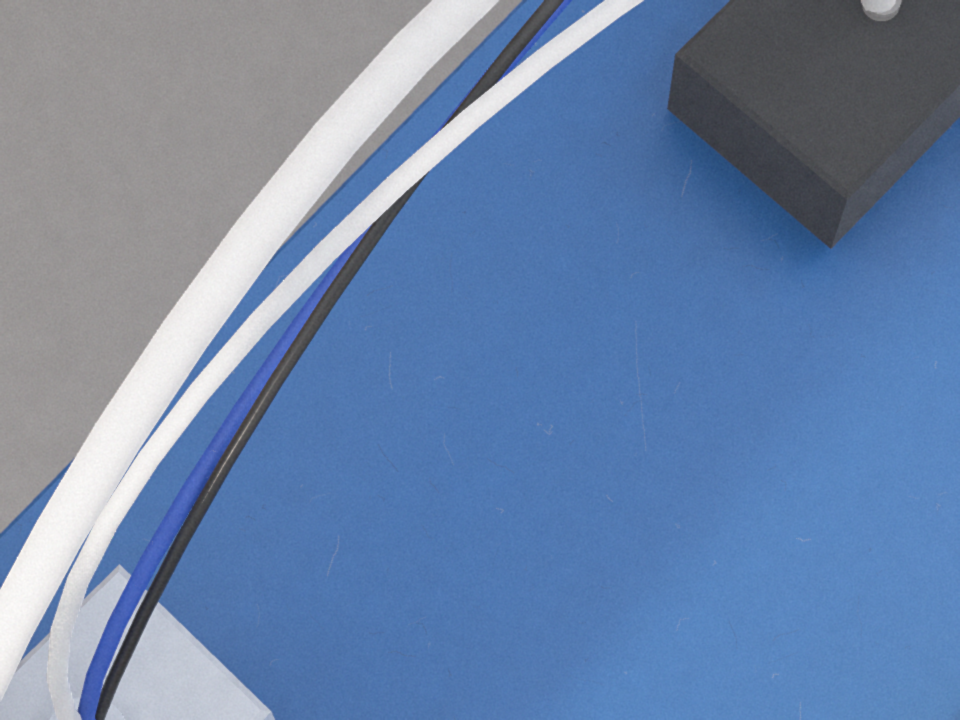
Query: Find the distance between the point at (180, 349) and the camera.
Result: That's 60.7 cm.
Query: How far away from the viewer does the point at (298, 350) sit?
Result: It's 69.0 cm away.
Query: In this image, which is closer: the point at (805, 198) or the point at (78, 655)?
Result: Going with the point at (78, 655).
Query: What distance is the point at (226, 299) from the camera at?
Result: 61.2 cm, roughly.
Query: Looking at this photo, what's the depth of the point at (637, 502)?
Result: That's 90.2 cm.
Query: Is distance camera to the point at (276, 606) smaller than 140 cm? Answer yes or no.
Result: Yes.
